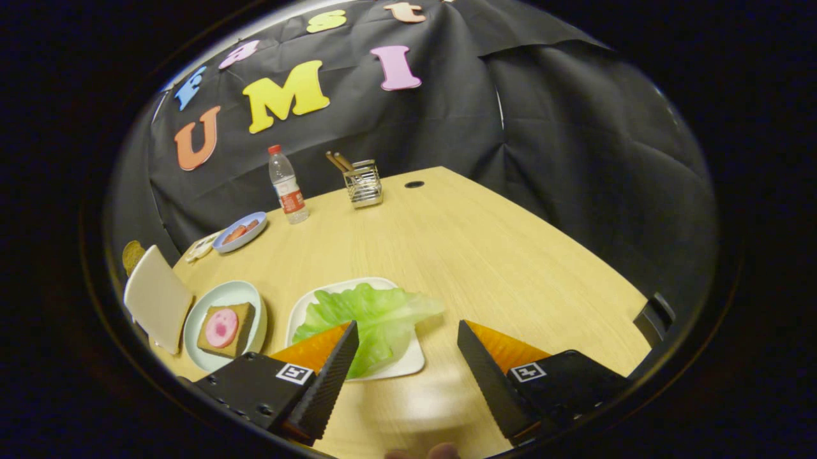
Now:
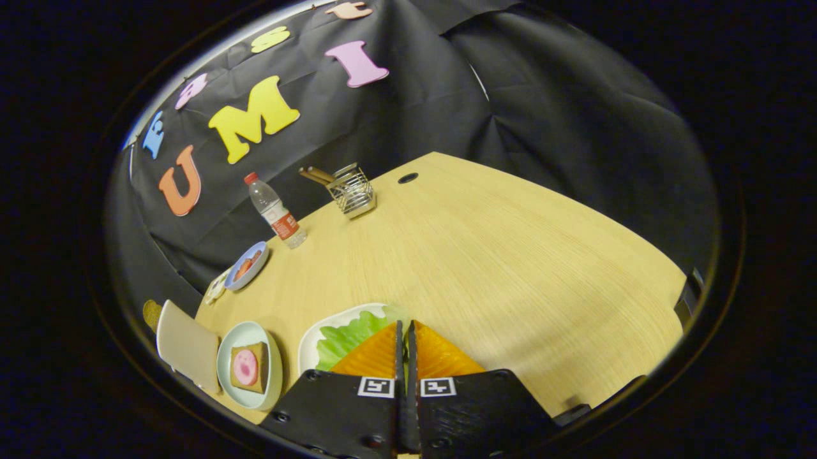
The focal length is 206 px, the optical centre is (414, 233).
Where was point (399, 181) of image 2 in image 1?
[406, 185]
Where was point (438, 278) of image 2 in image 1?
[432, 266]
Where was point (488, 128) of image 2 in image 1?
[496, 155]
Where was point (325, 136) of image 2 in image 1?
[346, 129]
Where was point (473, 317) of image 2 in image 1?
[459, 299]
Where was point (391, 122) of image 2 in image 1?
[410, 131]
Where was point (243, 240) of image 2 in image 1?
[239, 208]
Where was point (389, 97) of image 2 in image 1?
[414, 106]
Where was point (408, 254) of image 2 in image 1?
[408, 245]
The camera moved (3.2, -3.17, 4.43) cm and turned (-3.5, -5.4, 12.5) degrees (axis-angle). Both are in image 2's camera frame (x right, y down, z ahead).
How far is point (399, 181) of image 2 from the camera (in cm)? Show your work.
In image 1: (406, 185)
Lens distortion: too large to triangulate
Estimated depth ≈ 54.5 cm
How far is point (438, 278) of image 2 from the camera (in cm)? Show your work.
In image 1: (432, 266)
Lens distortion: too large to triangulate
Estimated depth ≈ 22.4 cm
